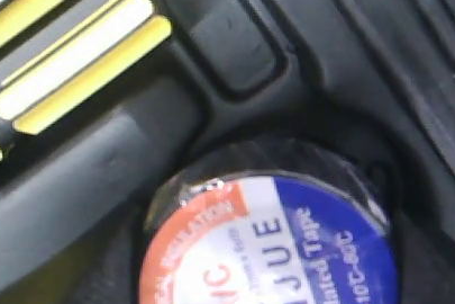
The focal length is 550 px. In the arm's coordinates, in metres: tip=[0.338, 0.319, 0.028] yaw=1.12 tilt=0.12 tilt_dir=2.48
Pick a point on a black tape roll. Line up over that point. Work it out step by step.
Black tape roll: pixel (270, 283)
Spot straight below the gripper: (258, 262)
Gap right in the image ≈ 0.001 m
Gap up in the image ≈ 0.004 m
Image right, in the arm's axes = (cos(yaw), sin(yaw)) = (cos(1.12), sin(1.12)) = (0.436, 0.900)
Image up, in the arm's axes = (-sin(yaw), cos(yaw)) = (-0.900, 0.436)
Move = gap right × image right + gap up × image up = 0.001 × (0.436, 0.900) + 0.004 × (-0.900, 0.436) = (-0.003, 0.003) m
New position = tip + move = (0.338, 0.319) + (-0.003, 0.003) = (0.335, 0.322) m
Distance to move = √((-0.003)² + 0.003²) = 0.004 m
Already lined up (within 0.02 m)? 0.004 < 0.02, so yes
